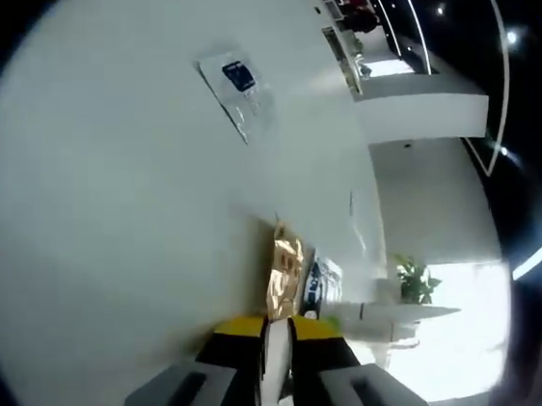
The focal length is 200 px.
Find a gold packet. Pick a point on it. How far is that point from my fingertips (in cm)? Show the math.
Where the fingertips would meet: pixel (277, 302), depth ≈ 12.4 cm
Gold packet: pixel (285, 273), depth ≈ 14.1 cm
Forward = object depth - fingertip depth = 14.1 - 12.4 = 1.7 cm
Right of the fingertips ≈ 0.6 cm
Down from the fingertips ≈ -1.6 cm
Total distance = √(forward² + right² + down²) = √(1.7² + 0.6² + (-1.6)²) = 2.4 cm
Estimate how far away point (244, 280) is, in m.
0.122
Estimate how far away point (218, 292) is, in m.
0.104
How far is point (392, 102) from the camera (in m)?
1.823
